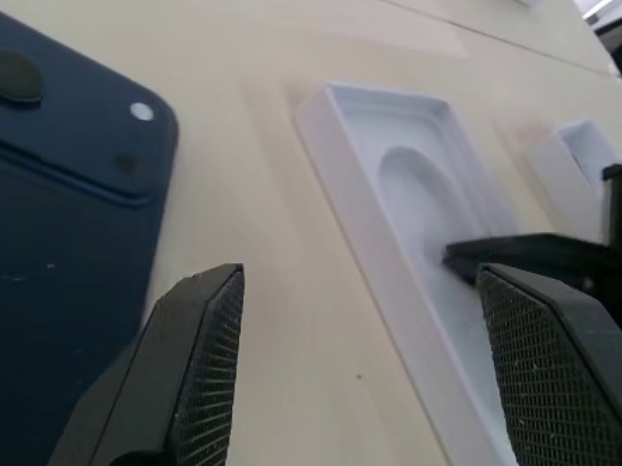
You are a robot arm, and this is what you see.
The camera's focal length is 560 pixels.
> Between the point at (429, 365) and the point at (73, 75), which is nearer the lens?
point at (73, 75)
> What's the distance from my viewpoint to the point at (345, 421)? Report lengths in centimetres. No need to be exact. Leave out the unit.
17
> Give the range difference of the point at (311, 100) relative to the point at (524, 382). Report lengths in centimetres. No need to be exact. Leave out the unit.
14
> Which is nearer to us in this shot, the point at (332, 349) or the point at (556, 294)?
point at (556, 294)
